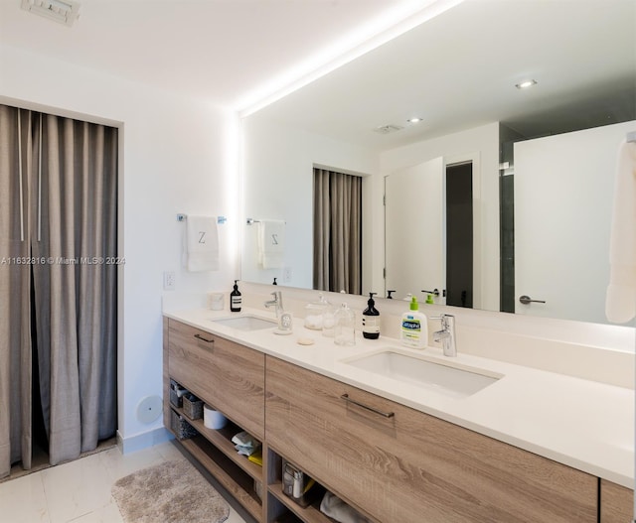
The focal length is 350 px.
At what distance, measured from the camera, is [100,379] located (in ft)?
7.33

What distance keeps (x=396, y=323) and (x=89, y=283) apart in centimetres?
185

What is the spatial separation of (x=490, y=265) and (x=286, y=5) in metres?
1.35

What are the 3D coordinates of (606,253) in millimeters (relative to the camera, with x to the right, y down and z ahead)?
(890, -25, 1088)

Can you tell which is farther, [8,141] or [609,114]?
[8,141]

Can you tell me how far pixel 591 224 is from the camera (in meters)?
1.12

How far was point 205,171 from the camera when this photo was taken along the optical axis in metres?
2.46

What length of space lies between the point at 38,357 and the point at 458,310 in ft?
7.64

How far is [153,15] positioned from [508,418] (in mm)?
1985

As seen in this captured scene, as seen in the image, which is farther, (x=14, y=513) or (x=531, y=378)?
(x=14, y=513)

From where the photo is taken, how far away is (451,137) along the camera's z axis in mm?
1471

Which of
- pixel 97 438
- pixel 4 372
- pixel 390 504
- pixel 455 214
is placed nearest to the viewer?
pixel 390 504

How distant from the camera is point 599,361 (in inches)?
42.1

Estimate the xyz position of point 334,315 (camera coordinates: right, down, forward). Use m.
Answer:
(0.08, 0.26, 1.70)

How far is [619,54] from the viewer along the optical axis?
107 cm

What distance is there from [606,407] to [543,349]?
11.6 inches

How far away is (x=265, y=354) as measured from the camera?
1444 mm

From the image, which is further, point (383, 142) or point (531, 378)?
point (383, 142)

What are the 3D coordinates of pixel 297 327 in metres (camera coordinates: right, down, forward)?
(-0.11, 0.35, 1.88)

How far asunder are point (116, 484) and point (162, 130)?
206 cm

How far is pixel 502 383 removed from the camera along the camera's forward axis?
1.06 m

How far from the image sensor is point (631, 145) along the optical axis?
29.5 inches

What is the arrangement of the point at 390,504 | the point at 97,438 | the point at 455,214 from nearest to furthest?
the point at 390,504, the point at 455,214, the point at 97,438
